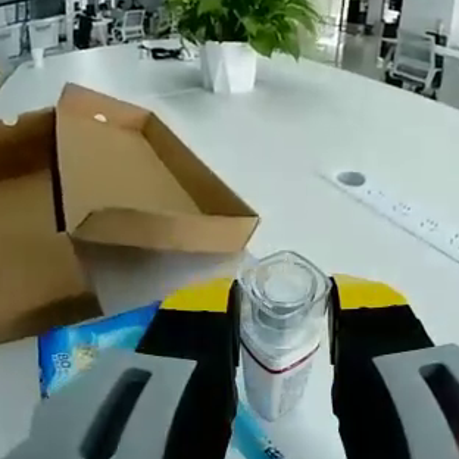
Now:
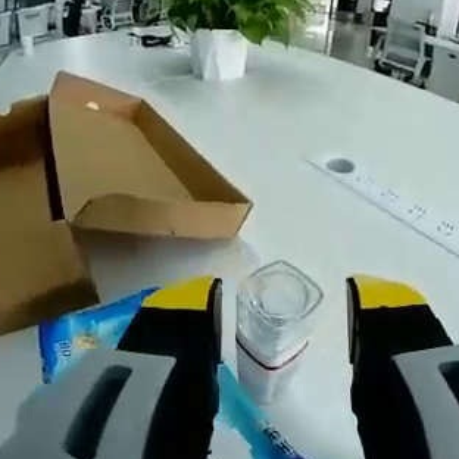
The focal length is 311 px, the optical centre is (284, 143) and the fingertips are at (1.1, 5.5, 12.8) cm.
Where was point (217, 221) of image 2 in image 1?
[224, 235]
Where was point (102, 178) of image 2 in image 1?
[106, 190]
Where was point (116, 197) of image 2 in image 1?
[118, 211]
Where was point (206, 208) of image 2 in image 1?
[213, 222]
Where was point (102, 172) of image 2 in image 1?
[106, 184]
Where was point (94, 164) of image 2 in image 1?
[99, 175]
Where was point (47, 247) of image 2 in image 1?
[49, 258]
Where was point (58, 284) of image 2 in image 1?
[59, 296]
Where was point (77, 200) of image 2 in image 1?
[78, 213]
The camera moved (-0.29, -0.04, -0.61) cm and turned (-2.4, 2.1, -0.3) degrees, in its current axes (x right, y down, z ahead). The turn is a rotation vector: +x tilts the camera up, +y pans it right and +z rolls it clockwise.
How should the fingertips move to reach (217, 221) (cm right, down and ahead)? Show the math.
Match in image 1: (224, 235)
Lens distortion: small
Corrected for the turn = (224, 235) rotated by (2.4, -2.1, 0.3) degrees = (212, 221)
Parallax in x = 212 - 217 = -5 px, too small to triangulate
Depth by eye ≈ 24.8 cm
Right of the camera ≈ -5.5 cm
Down from the camera ≈ 6.4 cm
Offset = (right, down, depth) - fingertips = (-5.5, 6.4, 24.8) - (1.1, 5.5, 12.8) = (-6.6, 0.9, 12.0) cm
Would closing now pinch that exact spot? no
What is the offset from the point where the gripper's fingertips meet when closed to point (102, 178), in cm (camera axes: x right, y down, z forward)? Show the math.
Match in image 1: (106, 190)
Lens distortion: too large to triangulate
Depth by eye ≈ 23.9 cm
Right of the camera ≈ -16.0 cm
Down from the camera ≈ 3.1 cm
Offset = (right, down, depth) - fingertips = (-16.0, 3.1, 23.9) - (1.1, 5.5, 12.8) = (-17.1, -2.4, 11.1) cm
Would closing now pinch that exact spot? no
